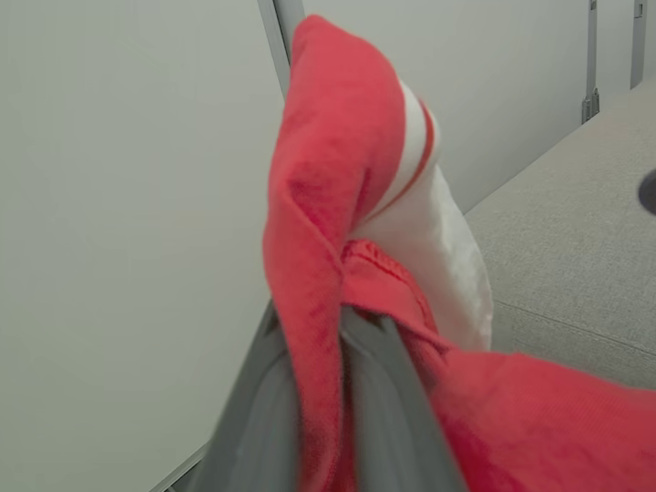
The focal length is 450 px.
Tell which is farther away: the point at (x=114, y=459) or the point at (x=149, y=65).
Answer:
The point at (x=114, y=459).
Could you estimate how far the point at (x=580, y=69) is from the camera (meters)? Round it.
Answer:
About 1.34 meters.
So how far away from us is the point at (x=154, y=389) in this picture (meters)? Round it.
Answer:
About 0.65 meters.
